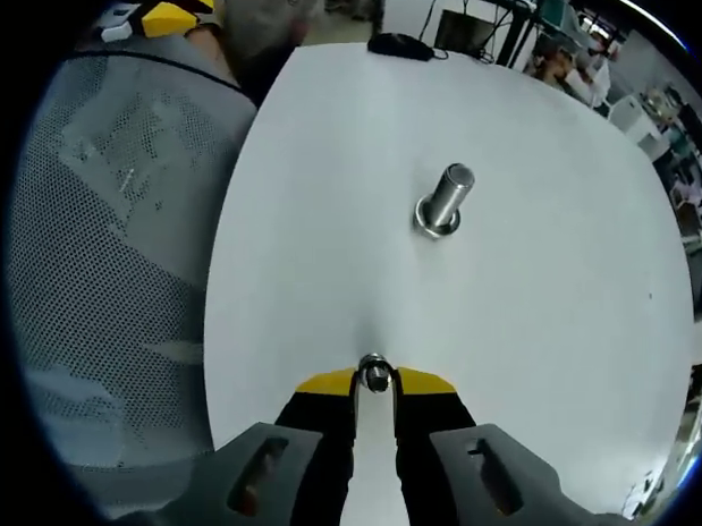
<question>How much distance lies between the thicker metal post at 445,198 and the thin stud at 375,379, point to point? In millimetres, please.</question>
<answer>About 115mm apart.</answer>
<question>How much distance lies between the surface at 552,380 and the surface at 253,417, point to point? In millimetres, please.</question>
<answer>About 255mm apart.</answer>
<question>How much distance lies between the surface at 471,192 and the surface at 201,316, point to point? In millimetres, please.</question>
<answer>About 277mm apart.</answer>
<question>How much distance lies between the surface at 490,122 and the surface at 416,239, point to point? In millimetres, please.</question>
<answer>About 206mm apart.</answer>
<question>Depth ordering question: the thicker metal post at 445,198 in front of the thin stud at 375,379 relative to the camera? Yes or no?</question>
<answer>no</answer>
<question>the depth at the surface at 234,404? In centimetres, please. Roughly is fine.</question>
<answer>Looks like 15cm.</answer>
